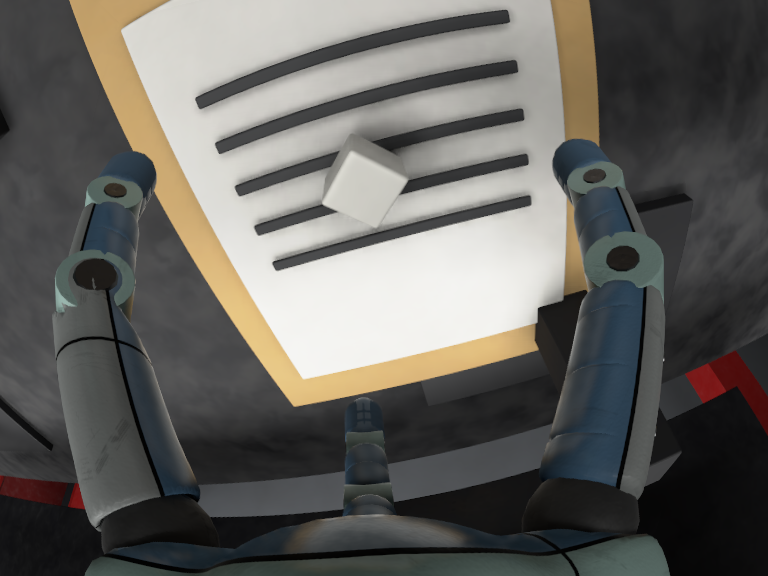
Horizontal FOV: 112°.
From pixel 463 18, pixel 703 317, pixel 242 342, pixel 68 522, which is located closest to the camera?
pixel 463 18

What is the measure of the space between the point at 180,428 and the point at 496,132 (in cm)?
47.9

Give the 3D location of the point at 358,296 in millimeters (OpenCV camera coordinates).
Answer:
(-19, 6, 289)

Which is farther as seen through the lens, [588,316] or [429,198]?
[429,198]

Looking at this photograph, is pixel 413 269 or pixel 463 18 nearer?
pixel 463 18

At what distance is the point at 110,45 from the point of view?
161 mm

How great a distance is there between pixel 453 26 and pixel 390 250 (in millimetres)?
149

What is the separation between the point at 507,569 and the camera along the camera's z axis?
26 millimetres

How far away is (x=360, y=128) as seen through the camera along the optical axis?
212mm

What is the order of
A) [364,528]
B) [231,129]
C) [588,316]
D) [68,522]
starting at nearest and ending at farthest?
[364,528] → [588,316] → [231,129] → [68,522]

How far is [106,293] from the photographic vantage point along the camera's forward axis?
62 mm

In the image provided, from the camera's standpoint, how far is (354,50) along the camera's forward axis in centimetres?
17.9

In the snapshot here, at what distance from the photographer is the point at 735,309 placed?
0.392 m

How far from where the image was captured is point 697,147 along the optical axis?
0.816ft

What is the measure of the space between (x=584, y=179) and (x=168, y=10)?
219 millimetres

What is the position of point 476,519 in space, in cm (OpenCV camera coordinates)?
(11.5, 28.7, 41.9)

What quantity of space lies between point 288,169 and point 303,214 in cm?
3.1

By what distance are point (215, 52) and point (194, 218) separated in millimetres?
112

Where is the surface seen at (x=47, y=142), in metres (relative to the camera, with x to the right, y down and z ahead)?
(-0.254, -0.110, 0.204)

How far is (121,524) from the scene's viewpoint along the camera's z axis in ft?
0.126

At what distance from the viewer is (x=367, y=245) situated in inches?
10.07

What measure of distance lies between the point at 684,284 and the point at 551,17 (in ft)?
1.095

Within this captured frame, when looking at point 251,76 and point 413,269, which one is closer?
point 251,76
